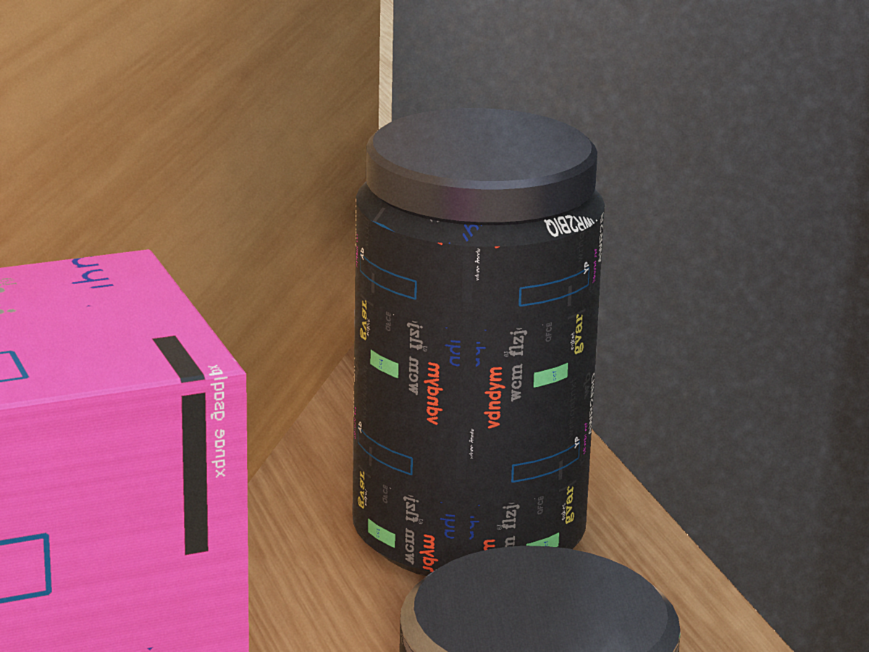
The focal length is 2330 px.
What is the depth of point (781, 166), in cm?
91.9
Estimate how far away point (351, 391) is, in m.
0.92
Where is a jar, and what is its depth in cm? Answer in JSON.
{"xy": [474, 335], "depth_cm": 74.5}
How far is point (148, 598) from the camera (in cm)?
49.1
